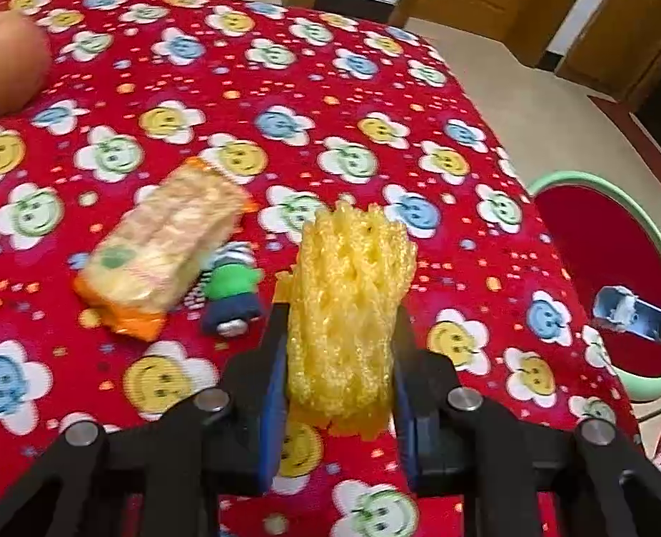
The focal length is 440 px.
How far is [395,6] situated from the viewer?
159.5 centimetres

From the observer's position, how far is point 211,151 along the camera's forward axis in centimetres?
24.1

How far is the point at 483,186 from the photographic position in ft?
0.976

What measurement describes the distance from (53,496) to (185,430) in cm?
2.8

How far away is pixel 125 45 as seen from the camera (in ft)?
0.869

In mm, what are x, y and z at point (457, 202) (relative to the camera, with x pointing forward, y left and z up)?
(282, -85, 43)

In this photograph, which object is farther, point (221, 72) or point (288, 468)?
point (221, 72)

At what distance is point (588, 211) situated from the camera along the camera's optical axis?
1.399 ft

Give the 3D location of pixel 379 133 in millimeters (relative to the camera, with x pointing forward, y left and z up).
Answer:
(296, -34, 94)

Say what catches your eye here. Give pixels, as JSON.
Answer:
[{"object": "yellow foam net", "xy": [345, 311]}]

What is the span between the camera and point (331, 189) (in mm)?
254

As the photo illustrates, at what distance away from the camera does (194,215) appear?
0.189 metres

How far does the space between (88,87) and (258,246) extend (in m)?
0.160

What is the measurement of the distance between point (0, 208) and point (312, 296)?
0.178 meters

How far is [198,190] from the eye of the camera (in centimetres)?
20.3

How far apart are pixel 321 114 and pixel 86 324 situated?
0.206 meters

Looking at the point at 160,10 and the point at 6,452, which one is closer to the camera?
the point at 6,452

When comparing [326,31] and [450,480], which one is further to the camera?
[326,31]
